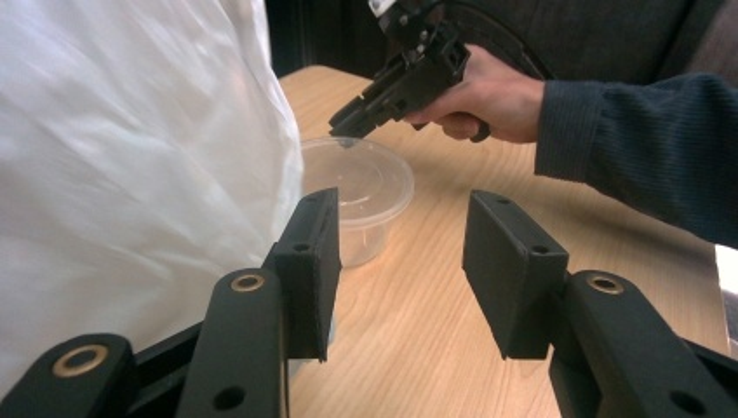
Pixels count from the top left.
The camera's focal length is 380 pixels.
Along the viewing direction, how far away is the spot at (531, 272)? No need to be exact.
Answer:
about 0.07 m
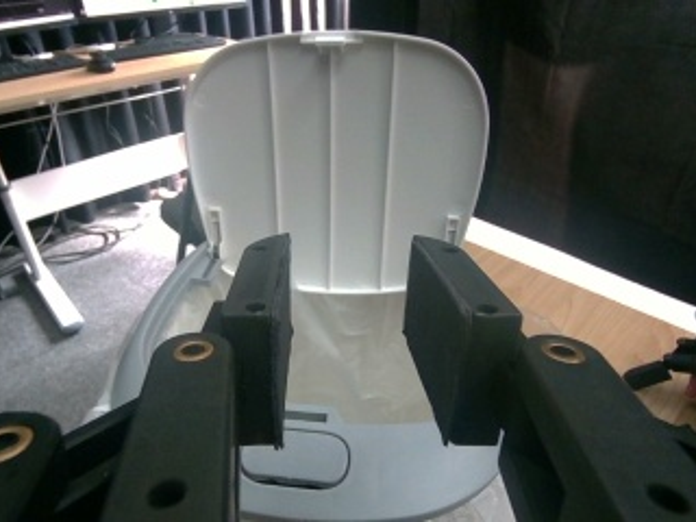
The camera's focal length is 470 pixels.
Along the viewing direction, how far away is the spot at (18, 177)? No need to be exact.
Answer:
about 1.63 m
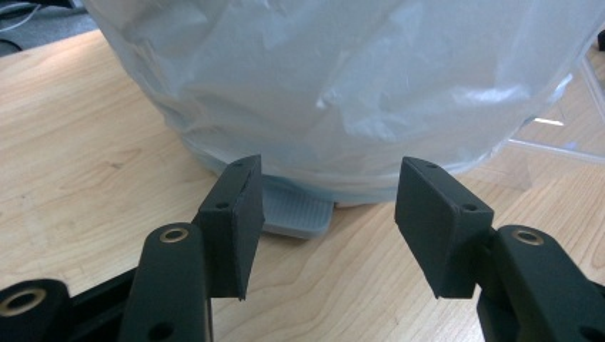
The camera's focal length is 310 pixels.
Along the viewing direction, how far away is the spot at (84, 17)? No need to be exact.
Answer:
about 1.41 m
